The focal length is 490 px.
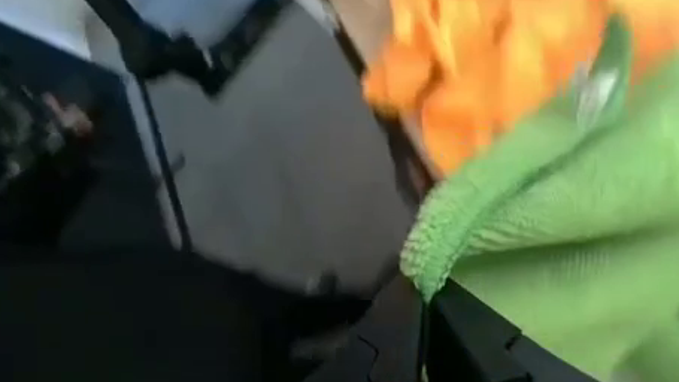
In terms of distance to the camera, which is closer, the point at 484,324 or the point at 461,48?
the point at 484,324

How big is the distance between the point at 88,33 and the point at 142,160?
139.3 centimetres

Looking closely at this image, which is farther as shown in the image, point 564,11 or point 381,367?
point 564,11

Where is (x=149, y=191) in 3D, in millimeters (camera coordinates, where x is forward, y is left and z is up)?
(2524, 948, -7)

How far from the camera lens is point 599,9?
462 mm

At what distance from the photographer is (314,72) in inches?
80.86

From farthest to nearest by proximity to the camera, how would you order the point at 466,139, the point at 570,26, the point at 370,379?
1. the point at 466,139
2. the point at 570,26
3. the point at 370,379

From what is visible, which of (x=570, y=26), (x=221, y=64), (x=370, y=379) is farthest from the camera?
(x=221, y=64)

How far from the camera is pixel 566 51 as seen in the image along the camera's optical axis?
48.0cm

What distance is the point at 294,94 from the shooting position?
2.110m

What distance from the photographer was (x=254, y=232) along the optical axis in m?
2.125

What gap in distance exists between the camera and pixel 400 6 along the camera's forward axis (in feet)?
1.982

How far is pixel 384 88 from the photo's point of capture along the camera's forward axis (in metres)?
0.603

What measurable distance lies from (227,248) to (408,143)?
1.758m

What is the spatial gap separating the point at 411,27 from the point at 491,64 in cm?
10.5

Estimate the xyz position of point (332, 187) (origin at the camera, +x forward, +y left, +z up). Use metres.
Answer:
(1.870, 0.024, 0.013)

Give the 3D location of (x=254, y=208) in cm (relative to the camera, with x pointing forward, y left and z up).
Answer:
(215.1, 36.5, -7.7)

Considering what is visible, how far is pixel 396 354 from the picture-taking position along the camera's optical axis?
67 mm

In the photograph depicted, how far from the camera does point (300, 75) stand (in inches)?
82.94

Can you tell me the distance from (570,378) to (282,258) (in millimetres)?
1953

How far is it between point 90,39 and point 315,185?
2457 mm
